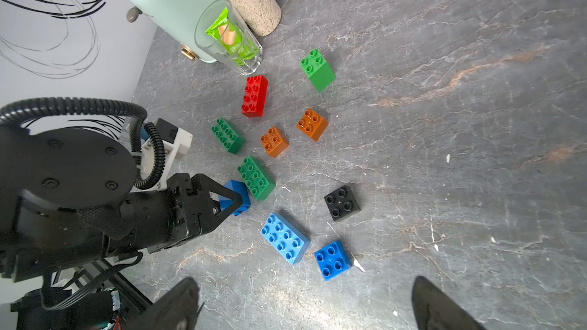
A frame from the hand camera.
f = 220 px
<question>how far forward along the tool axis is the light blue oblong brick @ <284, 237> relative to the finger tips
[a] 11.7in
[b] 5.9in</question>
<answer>b</answer>
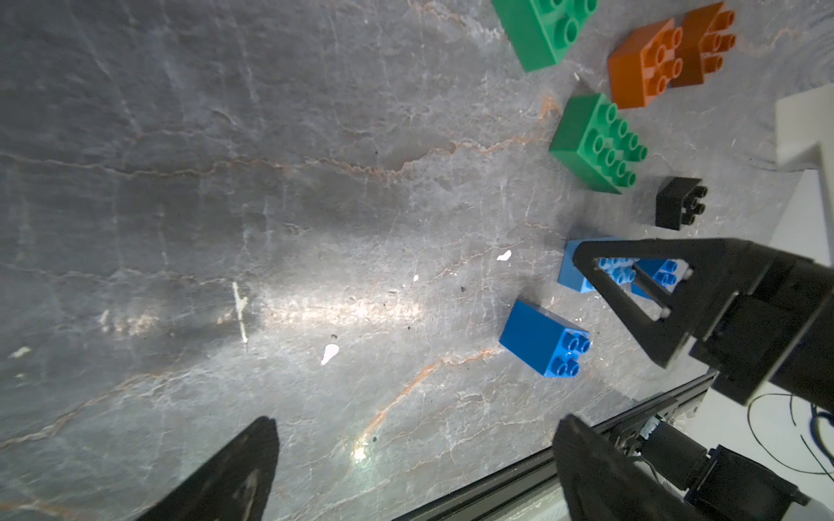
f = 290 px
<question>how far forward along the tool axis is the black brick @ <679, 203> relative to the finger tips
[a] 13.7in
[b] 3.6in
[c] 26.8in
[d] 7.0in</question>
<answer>d</answer>
